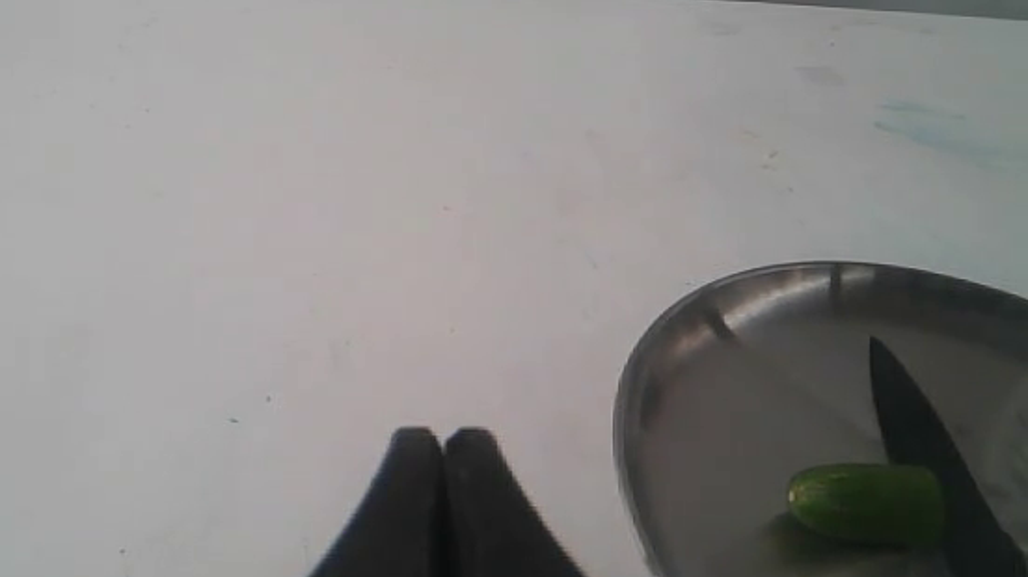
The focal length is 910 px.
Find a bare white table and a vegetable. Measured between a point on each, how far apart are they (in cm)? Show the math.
Bare white table: pixel (211, 218), depth ≈ 43.2 cm
Vegetable: pixel (865, 501), depth ≈ 29.7 cm
Difference across the image ≈ 26.1 cm
Depth difference = 43.2 − 29.7 = 13.5 cm
Straight-line distance = √(difference across the image² + depth difference²) = √(26.1² + 13.5²) = 29.4 cm
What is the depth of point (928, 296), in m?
0.406
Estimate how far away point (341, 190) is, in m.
0.462
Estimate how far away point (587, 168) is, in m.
0.502
